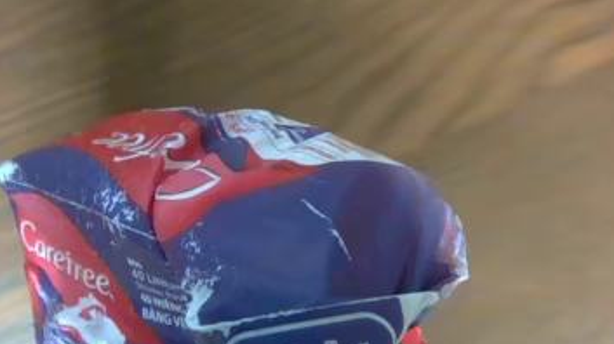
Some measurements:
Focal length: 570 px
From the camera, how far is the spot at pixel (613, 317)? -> around 0.346m
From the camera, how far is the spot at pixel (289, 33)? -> around 0.280m
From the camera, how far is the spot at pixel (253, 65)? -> around 0.274m
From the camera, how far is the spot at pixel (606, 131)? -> around 0.340m
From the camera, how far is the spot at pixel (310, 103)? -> around 0.284m
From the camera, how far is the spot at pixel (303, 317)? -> around 0.069m
